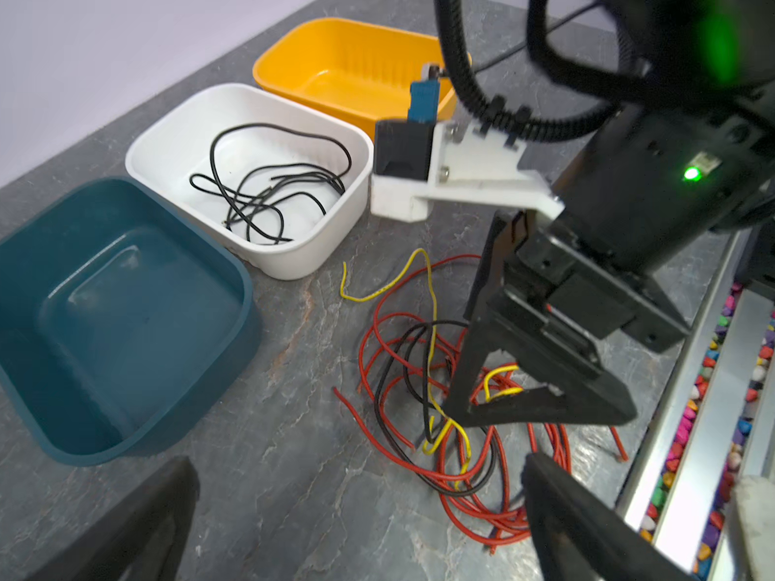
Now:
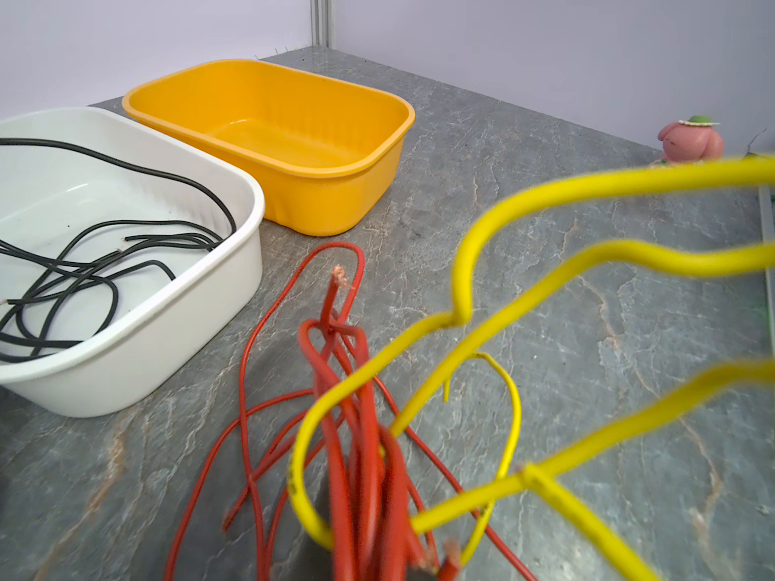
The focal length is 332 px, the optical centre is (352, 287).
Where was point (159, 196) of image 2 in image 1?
[284, 146]
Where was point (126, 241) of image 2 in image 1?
[272, 180]
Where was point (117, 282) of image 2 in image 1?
[279, 207]
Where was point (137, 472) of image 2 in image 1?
[321, 305]
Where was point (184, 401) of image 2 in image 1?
[335, 272]
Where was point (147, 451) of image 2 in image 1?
[323, 296]
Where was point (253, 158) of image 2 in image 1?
[359, 116]
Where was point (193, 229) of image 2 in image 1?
[313, 168]
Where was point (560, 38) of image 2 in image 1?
out of view
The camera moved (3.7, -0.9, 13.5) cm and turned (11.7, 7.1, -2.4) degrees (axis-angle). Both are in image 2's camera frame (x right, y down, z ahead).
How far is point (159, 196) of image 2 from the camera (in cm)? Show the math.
Match in image 1: (284, 146)
Lens distortion: small, but non-square pixels can throw off triangulation
Depth by eye ≈ 28.4 cm
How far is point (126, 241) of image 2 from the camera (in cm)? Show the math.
Match in image 1: (272, 180)
Lens distortion: small
With the camera's turn undone = (272, 180) rotated by (-11.7, -7.1, 2.4) degrees = (235, 245)
Shift in x = 235 − 126 = 109 px
Pixels from centre = 235 − 352 = -117 px
Depth = (focal length × move right − pixels from centre × move ahead) ÷ shift = (332 × 3.7 − (-117) × 13.5) ÷ 109 = (1228.4 − (-1579.5)) ÷ 109 = 2807.9 ÷ 109 = 25.8 cm
